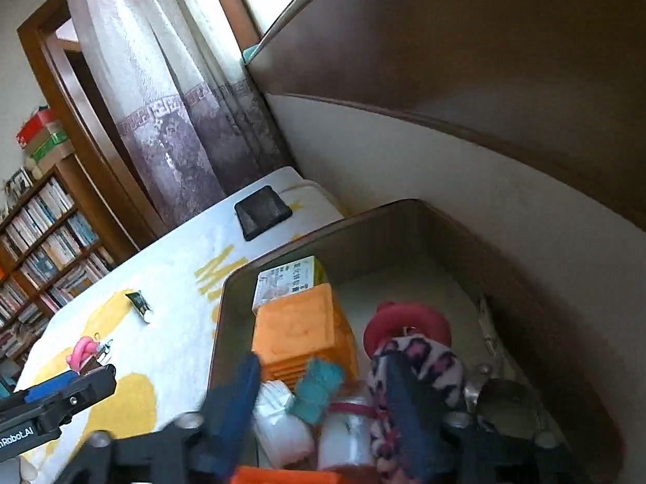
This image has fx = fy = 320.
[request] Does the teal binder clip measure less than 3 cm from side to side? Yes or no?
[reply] yes
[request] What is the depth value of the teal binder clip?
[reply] Its depth is about 14.7 cm.
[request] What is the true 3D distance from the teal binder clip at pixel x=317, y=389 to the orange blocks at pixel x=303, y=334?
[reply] ~4.2 cm
